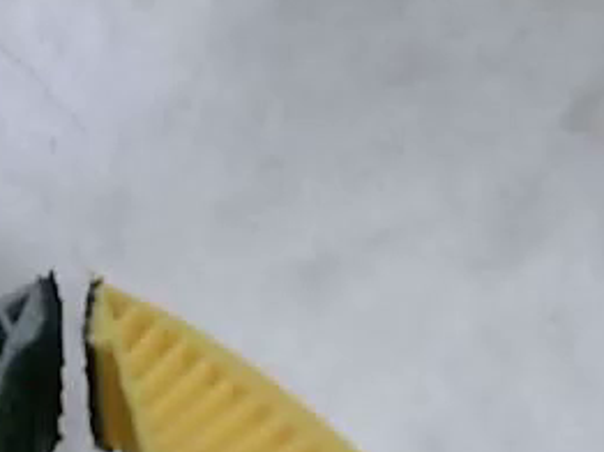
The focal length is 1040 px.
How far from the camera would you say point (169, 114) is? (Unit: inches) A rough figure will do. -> 6 in.
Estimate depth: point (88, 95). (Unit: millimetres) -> 157 mm.
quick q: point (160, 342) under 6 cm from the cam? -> No.
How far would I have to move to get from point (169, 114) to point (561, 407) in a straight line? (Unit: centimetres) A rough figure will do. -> 7 cm.
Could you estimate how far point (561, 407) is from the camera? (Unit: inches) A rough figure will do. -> 6 in.
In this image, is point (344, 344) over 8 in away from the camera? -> No.
